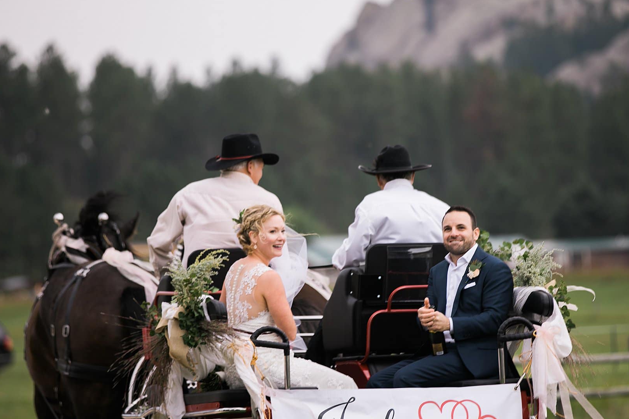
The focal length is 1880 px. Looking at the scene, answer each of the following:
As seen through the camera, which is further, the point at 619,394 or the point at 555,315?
the point at 619,394

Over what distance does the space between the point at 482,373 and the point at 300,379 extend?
0.89 meters

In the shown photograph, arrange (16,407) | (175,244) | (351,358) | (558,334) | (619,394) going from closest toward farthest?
(558,334) → (351,358) → (175,244) → (619,394) → (16,407)

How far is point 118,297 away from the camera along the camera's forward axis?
12.9m

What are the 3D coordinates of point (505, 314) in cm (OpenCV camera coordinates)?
(93, 51, 920)

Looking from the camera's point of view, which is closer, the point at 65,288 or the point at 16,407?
the point at 65,288

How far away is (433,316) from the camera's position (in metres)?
8.92

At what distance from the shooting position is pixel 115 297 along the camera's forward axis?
12957 mm

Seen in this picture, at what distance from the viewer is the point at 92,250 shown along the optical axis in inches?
582

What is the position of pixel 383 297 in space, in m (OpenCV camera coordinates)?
(0.38, 0.49, 10.51)

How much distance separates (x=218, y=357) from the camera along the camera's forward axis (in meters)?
9.76

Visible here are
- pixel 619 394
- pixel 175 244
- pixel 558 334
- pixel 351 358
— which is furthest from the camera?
pixel 619 394

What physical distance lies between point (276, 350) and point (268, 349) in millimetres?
95

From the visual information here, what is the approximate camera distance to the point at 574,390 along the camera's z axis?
8.71 m

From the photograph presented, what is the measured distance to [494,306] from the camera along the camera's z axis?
916 cm

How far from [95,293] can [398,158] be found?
7.95 ft

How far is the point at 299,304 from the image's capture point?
12.3 metres

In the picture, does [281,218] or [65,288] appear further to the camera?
[65,288]

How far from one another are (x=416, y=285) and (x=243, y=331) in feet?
4.22

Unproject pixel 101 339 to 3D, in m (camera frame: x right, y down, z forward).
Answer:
(-1.44, 0.88, 12.76)

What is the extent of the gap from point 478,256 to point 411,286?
100cm

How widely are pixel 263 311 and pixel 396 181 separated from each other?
2740 mm

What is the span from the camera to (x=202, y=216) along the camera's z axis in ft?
39.4
